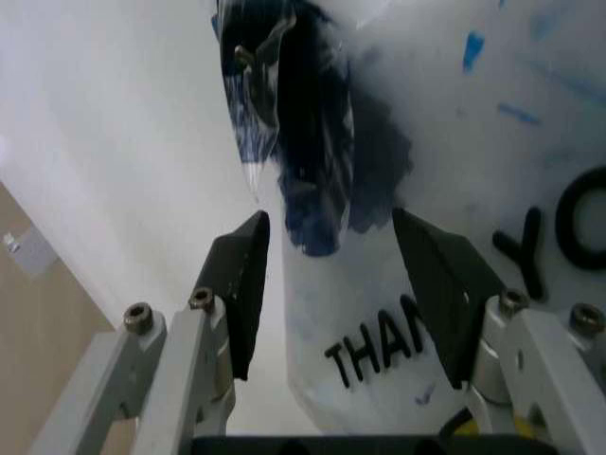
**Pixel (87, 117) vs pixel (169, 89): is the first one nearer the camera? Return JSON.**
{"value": false}

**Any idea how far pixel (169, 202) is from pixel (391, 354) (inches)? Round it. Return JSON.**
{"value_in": 9}

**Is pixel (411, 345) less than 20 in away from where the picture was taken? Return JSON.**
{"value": true}

